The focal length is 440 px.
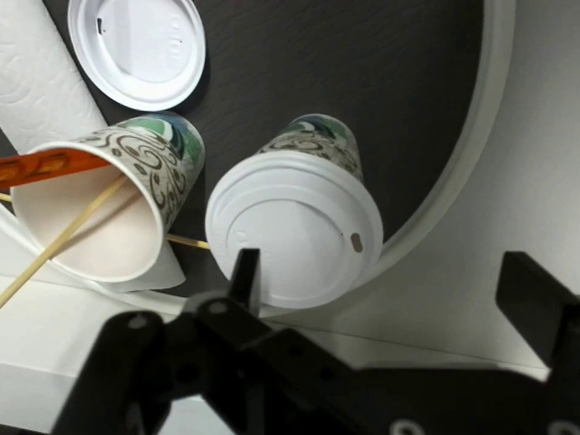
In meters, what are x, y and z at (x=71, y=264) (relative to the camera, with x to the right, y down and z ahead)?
(-0.133, 0.028, 0.271)

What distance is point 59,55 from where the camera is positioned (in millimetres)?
295

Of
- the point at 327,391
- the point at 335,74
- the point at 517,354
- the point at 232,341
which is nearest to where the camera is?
the point at 327,391

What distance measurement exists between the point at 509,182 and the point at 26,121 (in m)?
0.342

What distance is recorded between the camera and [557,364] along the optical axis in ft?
0.286

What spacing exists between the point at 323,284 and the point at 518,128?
186 millimetres

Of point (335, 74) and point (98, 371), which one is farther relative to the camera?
point (335, 74)

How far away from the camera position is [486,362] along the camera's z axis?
414 millimetres

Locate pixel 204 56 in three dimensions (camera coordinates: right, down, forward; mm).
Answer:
(-56, -106, 294)

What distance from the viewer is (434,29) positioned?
27.1 cm

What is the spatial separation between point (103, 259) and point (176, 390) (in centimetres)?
18.8

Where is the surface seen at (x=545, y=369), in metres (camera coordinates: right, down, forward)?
(0.234, 0.139, 0.403)

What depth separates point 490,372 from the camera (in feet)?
0.308

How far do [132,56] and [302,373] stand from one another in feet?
0.937

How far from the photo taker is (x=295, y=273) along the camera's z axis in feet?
0.732

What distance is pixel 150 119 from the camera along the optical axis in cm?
29.6

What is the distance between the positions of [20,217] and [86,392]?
20.6 cm

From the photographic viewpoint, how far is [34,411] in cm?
41.4

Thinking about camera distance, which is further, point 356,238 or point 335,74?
point 335,74

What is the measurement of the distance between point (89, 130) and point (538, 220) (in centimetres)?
33.5

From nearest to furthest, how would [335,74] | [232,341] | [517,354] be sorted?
[232,341] < [335,74] < [517,354]

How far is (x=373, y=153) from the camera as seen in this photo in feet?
1.042

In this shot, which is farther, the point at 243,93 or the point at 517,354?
the point at 517,354
